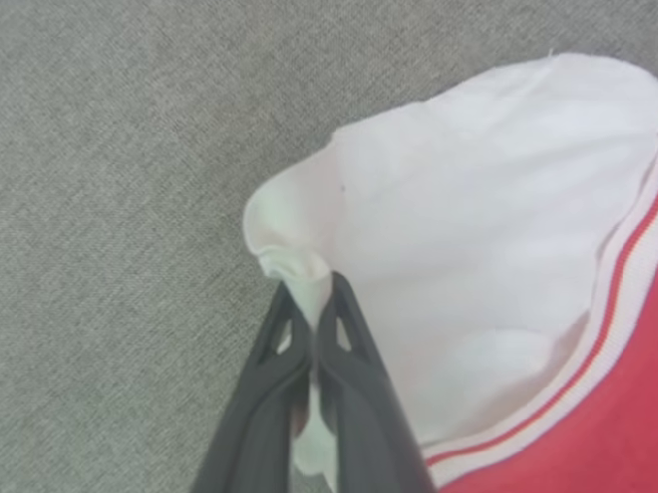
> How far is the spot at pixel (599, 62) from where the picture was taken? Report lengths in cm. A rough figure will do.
16 cm
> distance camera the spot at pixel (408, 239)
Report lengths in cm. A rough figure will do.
16 cm
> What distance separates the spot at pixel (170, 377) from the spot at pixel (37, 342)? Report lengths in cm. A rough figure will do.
5 cm
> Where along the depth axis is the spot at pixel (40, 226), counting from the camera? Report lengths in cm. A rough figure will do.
17 cm
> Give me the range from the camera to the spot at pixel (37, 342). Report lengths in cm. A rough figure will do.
16 cm
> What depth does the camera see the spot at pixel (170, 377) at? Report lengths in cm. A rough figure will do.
16 cm
